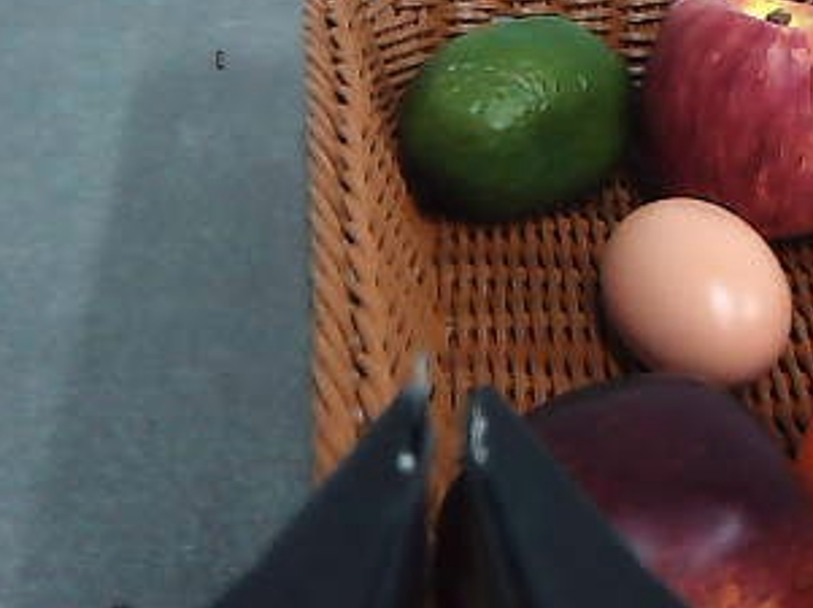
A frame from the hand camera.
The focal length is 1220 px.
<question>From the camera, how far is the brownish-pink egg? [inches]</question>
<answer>12 inches</answer>
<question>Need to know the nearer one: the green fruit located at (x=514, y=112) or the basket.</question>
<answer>The basket</answer>
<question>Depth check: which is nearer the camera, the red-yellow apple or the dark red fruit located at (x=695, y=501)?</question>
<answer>The dark red fruit</answer>
